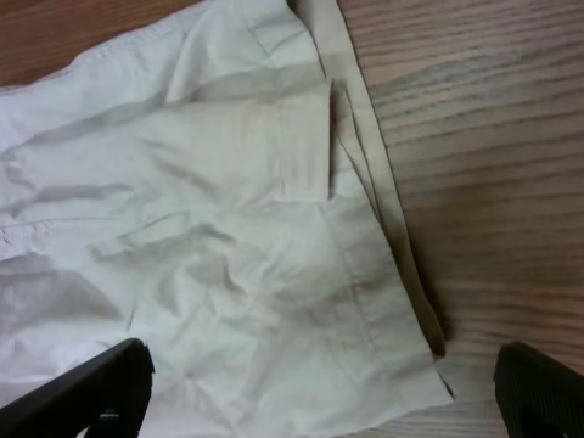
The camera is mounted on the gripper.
**Report fingertip-to-beige cloth seen at (x=159, y=220) range. Reply in plain English.**
The fingertips are 0.219m from the beige cloth seen at (x=159, y=220).

